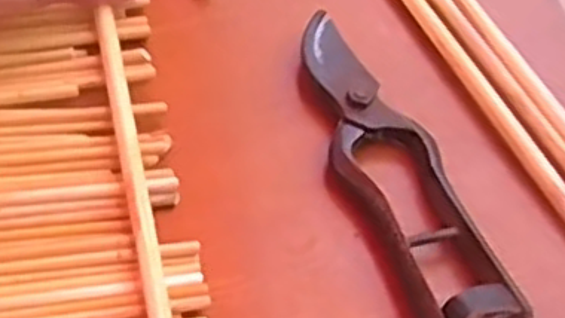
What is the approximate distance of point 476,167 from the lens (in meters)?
0.43

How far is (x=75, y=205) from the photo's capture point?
0.39 meters

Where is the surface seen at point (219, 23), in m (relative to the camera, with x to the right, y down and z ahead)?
(-0.035, -0.075, 0.481)

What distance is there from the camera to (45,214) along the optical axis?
38.5cm

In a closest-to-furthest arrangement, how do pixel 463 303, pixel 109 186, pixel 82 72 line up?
pixel 463 303 → pixel 109 186 → pixel 82 72

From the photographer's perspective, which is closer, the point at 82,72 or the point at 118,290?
the point at 118,290

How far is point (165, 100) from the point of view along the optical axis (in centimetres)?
43.8

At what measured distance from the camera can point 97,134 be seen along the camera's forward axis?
41.5cm

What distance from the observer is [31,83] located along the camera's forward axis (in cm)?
42.9

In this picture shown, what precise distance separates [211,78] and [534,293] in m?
0.19

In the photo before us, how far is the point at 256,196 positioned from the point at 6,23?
16.3 centimetres

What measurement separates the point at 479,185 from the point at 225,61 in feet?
0.47

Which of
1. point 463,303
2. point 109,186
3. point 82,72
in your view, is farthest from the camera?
point 82,72

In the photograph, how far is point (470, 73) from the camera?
462 millimetres

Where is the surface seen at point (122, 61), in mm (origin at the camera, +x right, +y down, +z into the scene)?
(-81, -49, 441)

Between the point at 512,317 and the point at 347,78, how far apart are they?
0.14 metres

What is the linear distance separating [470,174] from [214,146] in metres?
0.12

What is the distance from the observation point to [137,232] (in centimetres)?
37.2

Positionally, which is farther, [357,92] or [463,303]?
[357,92]

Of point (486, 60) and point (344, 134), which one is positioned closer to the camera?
point (344, 134)

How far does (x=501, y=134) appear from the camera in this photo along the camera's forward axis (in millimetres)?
440

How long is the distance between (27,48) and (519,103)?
25.2cm

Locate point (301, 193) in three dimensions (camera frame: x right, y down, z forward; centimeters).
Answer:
(0.9, 1.7, 41.8)
